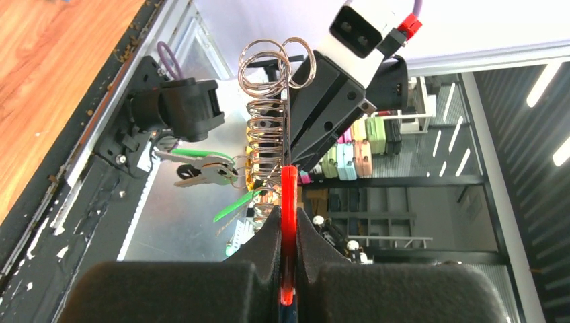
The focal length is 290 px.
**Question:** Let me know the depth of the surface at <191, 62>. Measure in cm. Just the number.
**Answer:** 60.6

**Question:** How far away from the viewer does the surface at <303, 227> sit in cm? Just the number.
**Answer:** 10.8

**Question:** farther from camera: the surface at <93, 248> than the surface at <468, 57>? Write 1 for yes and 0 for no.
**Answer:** 0

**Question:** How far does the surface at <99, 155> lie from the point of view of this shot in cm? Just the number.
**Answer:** 39.5

